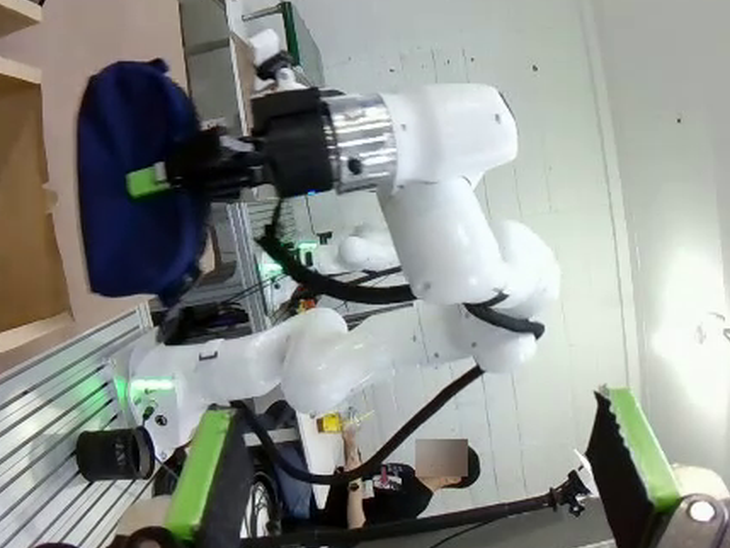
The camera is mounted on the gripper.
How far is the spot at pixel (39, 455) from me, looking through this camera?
74 cm or so.
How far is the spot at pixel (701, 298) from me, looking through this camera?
275 cm or so.
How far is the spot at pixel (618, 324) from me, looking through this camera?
367 cm or so.
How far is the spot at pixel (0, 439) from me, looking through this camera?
67 cm or so.
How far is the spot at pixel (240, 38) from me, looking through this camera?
205 cm or so.
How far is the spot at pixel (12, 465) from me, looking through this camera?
68 cm or so.
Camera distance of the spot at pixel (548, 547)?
About 312 cm from the camera.
